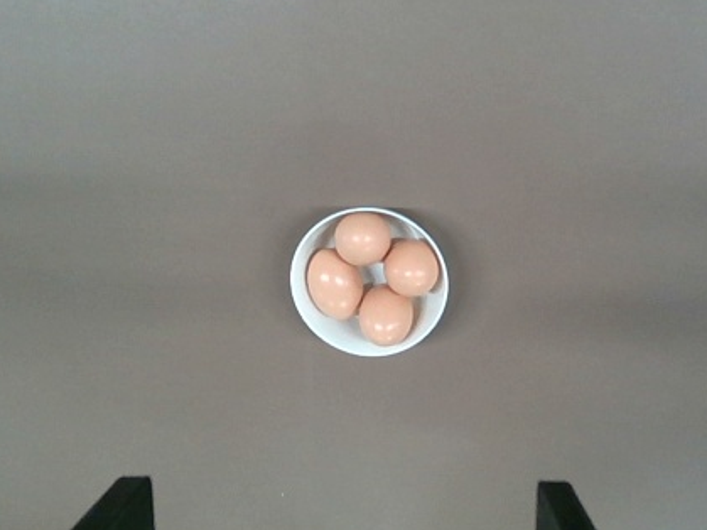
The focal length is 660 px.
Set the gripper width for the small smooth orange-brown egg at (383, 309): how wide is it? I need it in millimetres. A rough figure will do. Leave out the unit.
41
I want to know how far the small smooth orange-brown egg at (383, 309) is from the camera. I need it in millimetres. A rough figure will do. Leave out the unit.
494
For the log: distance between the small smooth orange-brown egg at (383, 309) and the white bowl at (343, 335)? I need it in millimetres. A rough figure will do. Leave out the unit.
46
